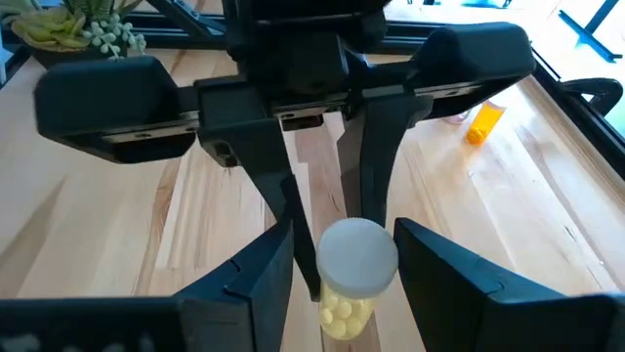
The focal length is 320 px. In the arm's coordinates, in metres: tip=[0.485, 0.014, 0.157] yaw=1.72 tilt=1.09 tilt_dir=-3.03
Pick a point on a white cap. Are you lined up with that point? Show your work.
White cap: pixel (356, 250)
Where the gripper would land, going straight down: (349, 229)
Offset right in the picture ≈ 0.001 m
Offset up in the picture ≈ -0.010 m
Picture right, in the arm's axes = (cos(yaw), sin(yaw)) = (cos(1.72), sin(1.72)) = (-0.149, 0.989)
Picture up, in the arm's axes = (-sin(yaw), cos(yaw)) = (-0.989, -0.149)
Move = offset right × picture right + offset up × picture up = 0.001 × (-0.149, 0.989) + (-0.010) × (-0.989, -0.149) = (0.010, 0.002) m
Target = tip + move = (0.485, 0.014) + (0.010, 0.002) = (0.495, 0.016) m
Length of the move = √(0.010² + 0.002²) = 0.010 m
Lined up (within 0.02 m)? 0.010 < 0.02, so yes
